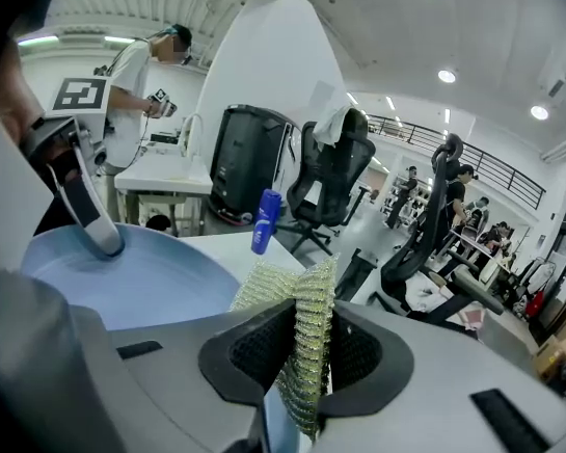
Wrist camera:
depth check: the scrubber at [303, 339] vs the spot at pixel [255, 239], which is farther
The spot at pixel [255, 239].
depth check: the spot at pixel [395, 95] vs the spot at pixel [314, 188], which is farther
The spot at pixel [395, 95].
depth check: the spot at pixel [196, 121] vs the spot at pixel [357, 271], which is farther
The spot at pixel [196, 121].
